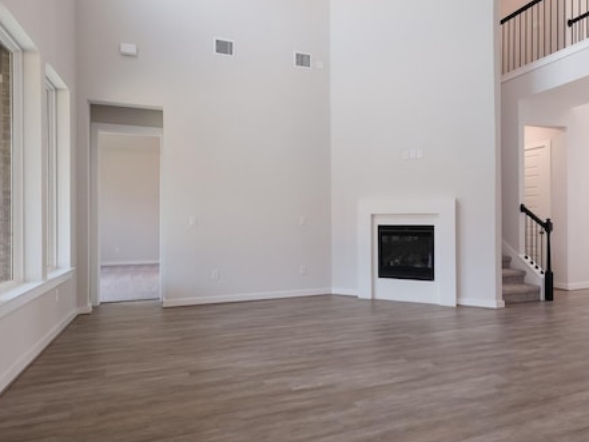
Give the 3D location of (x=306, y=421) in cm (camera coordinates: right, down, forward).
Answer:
(7, 113, 235)

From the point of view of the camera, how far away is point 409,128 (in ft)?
19.8

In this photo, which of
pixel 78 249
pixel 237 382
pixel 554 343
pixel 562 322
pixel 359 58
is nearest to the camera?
pixel 237 382

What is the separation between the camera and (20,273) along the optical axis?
373 cm

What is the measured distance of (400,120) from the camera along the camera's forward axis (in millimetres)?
6110

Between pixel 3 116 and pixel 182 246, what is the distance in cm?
277

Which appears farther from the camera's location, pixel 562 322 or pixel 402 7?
pixel 402 7

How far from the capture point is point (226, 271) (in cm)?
609

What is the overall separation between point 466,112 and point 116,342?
5030mm

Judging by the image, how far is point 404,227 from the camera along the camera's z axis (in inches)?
238

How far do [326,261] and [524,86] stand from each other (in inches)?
155

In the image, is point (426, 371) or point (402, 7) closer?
point (426, 371)

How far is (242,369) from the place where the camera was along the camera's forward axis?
3244 millimetres

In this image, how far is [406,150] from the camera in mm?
6052

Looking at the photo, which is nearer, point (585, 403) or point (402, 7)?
point (585, 403)

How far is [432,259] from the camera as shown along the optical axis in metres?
5.83

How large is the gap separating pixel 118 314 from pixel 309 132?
3.73m

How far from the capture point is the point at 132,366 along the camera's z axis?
3353mm

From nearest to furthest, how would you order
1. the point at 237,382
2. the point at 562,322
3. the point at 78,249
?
1. the point at 237,382
2. the point at 562,322
3. the point at 78,249

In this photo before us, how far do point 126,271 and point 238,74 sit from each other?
6.16 metres

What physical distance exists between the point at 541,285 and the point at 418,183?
7.61ft

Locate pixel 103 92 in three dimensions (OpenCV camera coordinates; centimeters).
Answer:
(-247, -165, 556)

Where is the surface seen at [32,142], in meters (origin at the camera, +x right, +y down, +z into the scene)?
(-2.34, -0.70, 3.84)
